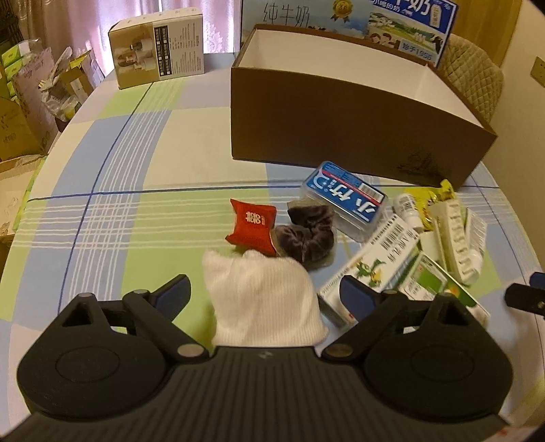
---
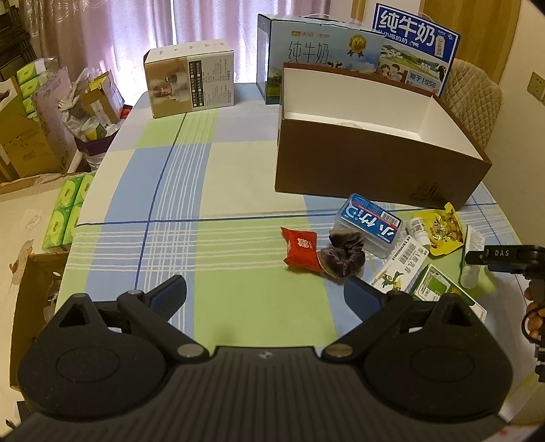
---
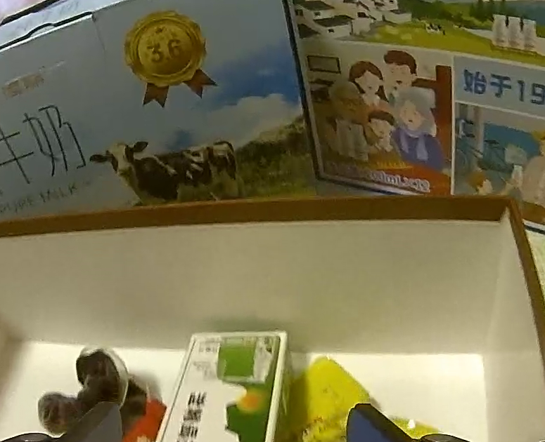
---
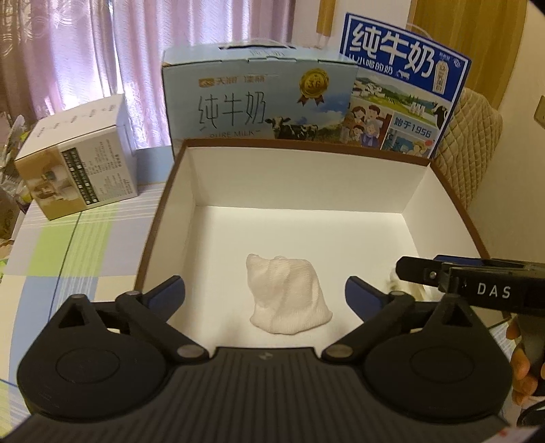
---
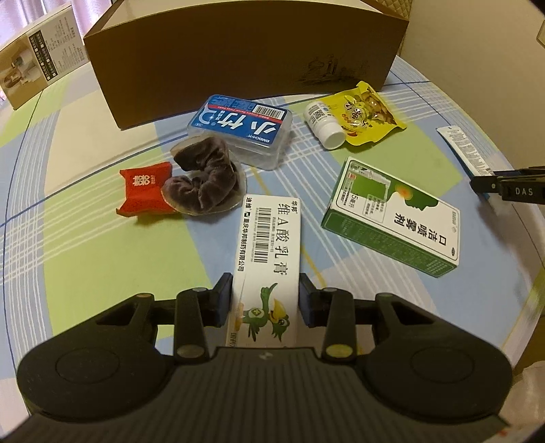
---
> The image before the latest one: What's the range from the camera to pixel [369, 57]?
33.3 cm
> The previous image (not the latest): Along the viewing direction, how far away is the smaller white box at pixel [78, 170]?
28.8 cm
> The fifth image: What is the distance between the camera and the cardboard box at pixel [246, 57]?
21.2 cm
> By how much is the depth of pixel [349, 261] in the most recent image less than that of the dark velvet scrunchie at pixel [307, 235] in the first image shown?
3.0 cm
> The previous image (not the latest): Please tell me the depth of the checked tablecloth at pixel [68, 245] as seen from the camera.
29.6 cm
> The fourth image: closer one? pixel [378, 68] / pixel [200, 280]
Pixel [200, 280]
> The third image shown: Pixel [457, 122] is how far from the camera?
33.4 cm
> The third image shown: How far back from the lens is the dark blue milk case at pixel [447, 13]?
28.7 cm
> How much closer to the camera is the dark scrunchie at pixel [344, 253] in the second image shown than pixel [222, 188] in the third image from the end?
8.1 cm
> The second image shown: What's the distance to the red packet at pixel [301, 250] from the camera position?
27.8 cm
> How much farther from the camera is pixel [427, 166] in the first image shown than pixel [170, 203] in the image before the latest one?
3.9 cm
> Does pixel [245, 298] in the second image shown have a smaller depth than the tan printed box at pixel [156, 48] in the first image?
Yes
